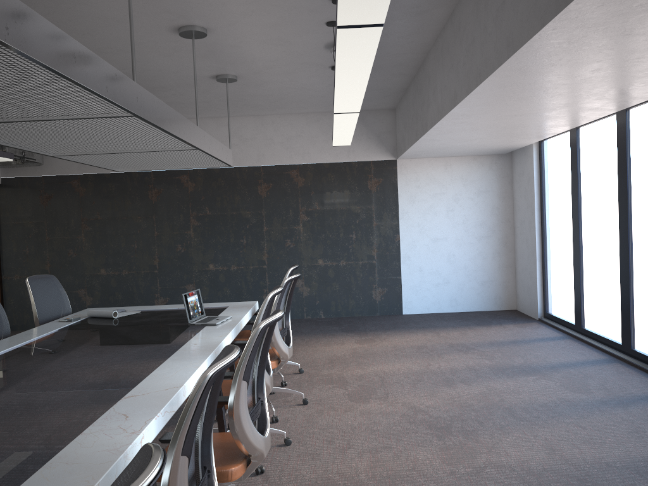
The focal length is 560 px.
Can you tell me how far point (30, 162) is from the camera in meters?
8.56

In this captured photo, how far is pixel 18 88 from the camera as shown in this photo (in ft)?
8.90

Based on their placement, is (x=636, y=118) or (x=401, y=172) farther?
(x=401, y=172)

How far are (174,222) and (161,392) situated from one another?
259 inches

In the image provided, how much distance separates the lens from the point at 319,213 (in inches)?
361

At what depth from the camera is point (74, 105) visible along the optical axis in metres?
3.15

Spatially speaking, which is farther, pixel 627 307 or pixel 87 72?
pixel 627 307

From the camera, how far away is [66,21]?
15.3ft

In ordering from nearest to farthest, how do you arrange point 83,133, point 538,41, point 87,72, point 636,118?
point 87,72, point 538,41, point 83,133, point 636,118

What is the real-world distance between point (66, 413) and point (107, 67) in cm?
176

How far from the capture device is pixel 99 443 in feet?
7.46

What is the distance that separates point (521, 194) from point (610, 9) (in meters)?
6.35

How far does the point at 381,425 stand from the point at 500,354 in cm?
257

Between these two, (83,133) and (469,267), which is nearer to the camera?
(83,133)

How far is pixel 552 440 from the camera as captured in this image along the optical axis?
393 centimetres

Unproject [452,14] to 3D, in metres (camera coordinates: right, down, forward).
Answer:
(1.11, -1.96, 4.82)

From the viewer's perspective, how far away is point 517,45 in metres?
3.25

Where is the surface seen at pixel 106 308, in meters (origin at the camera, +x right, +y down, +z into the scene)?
(-2.38, 0.72, 6.15)

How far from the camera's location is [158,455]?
43.8 inches

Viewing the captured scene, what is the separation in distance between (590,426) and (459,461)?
46.9 inches

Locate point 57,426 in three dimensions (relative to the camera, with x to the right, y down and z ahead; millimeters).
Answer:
(-1190, 818, 2504)

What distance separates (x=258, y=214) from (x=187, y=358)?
5.68m

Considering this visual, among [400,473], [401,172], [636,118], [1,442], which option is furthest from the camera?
[401,172]
